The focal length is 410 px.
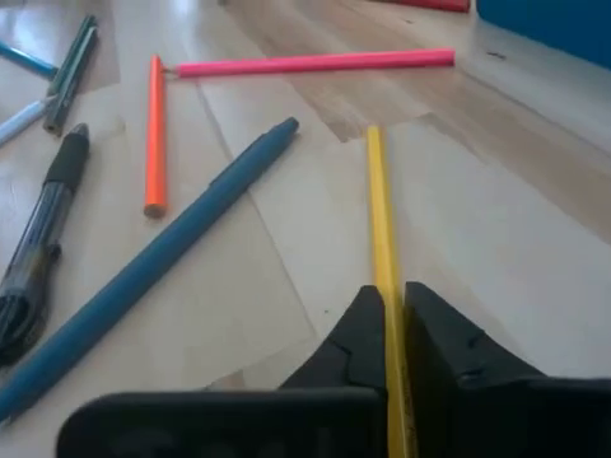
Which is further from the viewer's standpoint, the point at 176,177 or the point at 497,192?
the point at 176,177

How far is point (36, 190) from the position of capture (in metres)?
0.172

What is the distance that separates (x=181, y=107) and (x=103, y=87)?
2.31 inches

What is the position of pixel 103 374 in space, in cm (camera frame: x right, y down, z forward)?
(-5.0, 3.6, 10.7)

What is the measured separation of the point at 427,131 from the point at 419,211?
43 millimetres

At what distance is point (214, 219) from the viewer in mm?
139

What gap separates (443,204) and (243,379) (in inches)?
3.02

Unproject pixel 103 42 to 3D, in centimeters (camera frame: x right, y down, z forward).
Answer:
(-12.9, -12.1, 28.0)

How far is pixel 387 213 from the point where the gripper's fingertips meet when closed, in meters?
0.031

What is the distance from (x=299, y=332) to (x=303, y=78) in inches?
5.44

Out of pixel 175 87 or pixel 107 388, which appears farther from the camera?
pixel 175 87

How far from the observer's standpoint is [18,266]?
0.134 m

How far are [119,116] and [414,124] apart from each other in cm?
13.8

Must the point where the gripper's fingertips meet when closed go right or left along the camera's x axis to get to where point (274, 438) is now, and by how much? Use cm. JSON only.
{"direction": "left", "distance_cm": 2.4}

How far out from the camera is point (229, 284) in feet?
0.392

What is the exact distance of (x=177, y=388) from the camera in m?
0.100

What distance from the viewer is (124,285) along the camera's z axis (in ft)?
0.400

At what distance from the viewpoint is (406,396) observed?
88 mm

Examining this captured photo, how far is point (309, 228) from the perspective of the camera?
12.9 centimetres

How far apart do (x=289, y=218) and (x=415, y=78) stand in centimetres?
9.9

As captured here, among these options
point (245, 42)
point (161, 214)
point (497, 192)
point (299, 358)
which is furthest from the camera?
point (245, 42)

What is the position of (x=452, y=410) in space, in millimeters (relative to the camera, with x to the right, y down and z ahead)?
(23, 28, 62)

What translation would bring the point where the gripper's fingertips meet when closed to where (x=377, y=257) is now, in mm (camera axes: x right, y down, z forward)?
(-1, -11, 7)

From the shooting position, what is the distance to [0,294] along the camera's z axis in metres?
0.125

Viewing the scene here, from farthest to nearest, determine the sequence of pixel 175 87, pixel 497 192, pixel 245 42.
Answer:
pixel 245 42
pixel 175 87
pixel 497 192

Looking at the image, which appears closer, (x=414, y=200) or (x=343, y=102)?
(x=414, y=200)

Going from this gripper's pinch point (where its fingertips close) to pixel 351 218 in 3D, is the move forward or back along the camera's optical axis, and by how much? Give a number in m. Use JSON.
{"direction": "forward", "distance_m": 0.022}
